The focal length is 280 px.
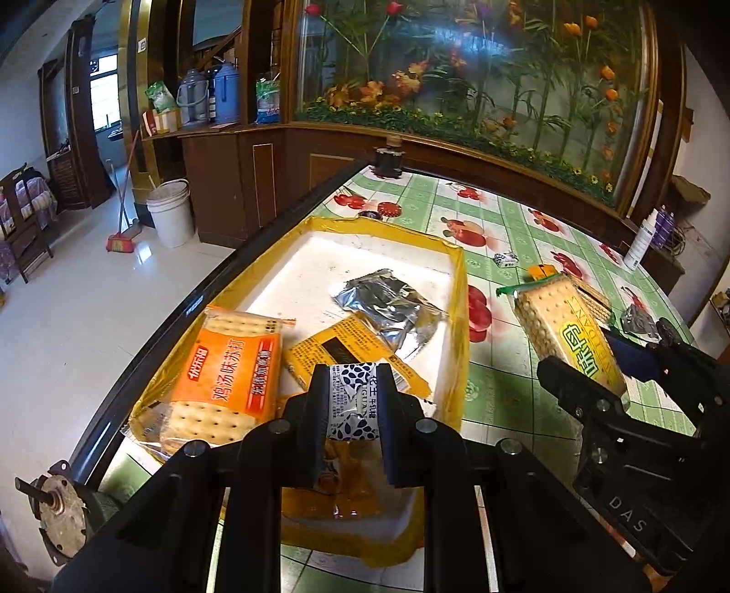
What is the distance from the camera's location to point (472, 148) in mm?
1056

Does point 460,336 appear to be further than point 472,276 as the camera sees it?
No

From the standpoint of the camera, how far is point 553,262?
37.8cm

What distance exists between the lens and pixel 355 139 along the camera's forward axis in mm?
1138

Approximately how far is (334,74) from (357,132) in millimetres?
348

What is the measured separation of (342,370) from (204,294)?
209mm

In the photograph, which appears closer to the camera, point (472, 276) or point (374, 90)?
point (472, 276)

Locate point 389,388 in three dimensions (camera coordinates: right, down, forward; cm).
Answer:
(1.4, 3.2, 9.8)

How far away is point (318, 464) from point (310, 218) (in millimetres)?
295

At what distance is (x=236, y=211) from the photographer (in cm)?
140.1

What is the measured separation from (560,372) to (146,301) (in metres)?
1.64

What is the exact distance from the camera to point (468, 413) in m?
0.19

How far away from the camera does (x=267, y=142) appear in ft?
3.91

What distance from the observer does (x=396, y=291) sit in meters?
0.25

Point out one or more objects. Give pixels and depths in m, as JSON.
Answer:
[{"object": "silver packet", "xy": [388, 305], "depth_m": 0.241}, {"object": "small blue-and-white candy packet", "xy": [353, 402], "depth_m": 0.106}, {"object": "yellow packet", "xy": [337, 351], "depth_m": 0.205}, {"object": "yellow tray", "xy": [458, 292], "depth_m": 0.242}, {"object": "orange cracker pack", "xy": [232, 365], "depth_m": 0.147}]

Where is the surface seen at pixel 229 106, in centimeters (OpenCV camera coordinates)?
(-64.0, -101.6, 112.2)

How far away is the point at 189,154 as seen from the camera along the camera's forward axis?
1.21 metres

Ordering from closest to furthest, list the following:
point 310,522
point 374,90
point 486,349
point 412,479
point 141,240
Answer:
point 412,479 < point 310,522 < point 486,349 < point 374,90 < point 141,240
